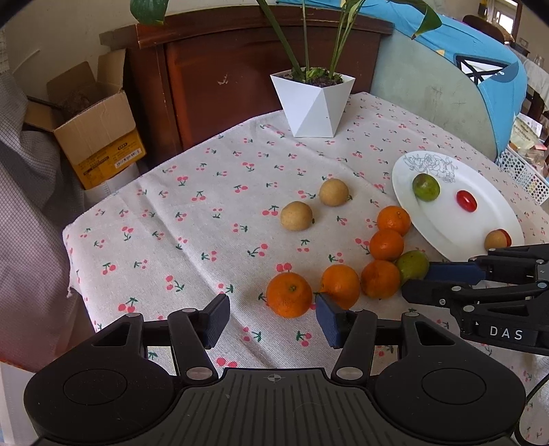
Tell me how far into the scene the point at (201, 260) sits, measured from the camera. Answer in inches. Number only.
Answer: 7.9
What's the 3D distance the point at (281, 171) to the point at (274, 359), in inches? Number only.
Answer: 7.7
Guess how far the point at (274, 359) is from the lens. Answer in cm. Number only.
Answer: 15.5
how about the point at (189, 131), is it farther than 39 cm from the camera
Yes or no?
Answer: no
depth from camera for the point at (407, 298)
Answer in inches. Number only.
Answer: 6.7
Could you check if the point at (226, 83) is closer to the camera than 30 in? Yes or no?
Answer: yes
